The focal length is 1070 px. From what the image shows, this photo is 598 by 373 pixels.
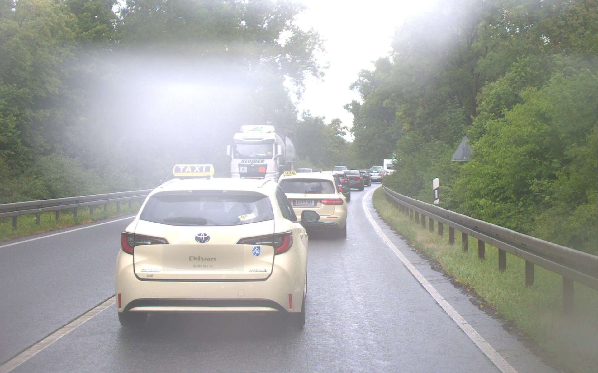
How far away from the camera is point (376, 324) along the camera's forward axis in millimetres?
10649

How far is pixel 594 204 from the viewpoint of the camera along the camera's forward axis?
2122 cm

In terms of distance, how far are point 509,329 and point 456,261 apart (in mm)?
6079

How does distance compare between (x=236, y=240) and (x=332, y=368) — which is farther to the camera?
(x=236, y=240)

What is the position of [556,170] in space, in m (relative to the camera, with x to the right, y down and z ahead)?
(5.99, -0.29, 24.65)

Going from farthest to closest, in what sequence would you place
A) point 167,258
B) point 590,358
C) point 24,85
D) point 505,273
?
1. point 24,85
2. point 505,273
3. point 167,258
4. point 590,358

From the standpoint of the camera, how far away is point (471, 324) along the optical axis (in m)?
10.6

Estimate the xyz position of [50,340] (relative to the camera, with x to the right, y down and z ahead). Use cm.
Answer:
(-226, 144, 979)

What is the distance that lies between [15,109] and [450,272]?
23179mm

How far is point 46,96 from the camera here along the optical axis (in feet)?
129

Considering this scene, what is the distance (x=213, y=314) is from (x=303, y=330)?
0.79 meters

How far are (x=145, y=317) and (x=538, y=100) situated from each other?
19426 millimetres

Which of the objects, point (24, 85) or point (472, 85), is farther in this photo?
point (472, 85)

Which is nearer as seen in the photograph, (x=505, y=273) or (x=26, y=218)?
(x=505, y=273)

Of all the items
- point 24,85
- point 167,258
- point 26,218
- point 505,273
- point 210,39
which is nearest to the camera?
point 167,258

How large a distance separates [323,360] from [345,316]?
246 cm

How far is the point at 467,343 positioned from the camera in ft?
31.3

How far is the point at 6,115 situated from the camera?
111 feet

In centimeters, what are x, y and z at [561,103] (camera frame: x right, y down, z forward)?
(636, -190, 2565)

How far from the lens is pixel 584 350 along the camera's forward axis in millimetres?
8485

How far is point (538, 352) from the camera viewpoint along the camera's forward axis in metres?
9.07

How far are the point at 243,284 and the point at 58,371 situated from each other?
68.1 inches

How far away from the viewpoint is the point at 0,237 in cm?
2235
